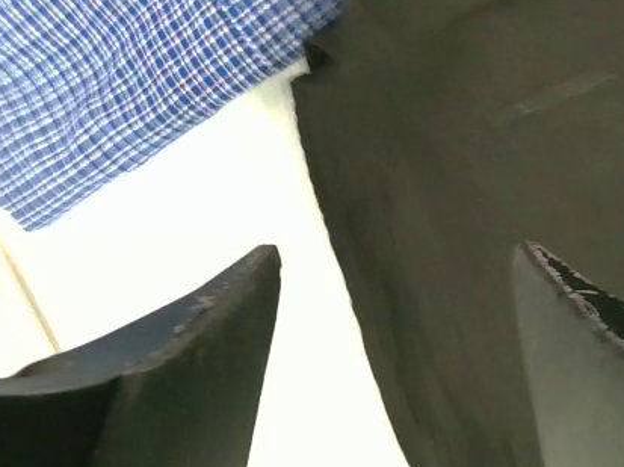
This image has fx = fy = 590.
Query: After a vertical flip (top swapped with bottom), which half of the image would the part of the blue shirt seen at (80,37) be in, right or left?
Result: left
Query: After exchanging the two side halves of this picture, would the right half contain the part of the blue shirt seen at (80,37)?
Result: yes
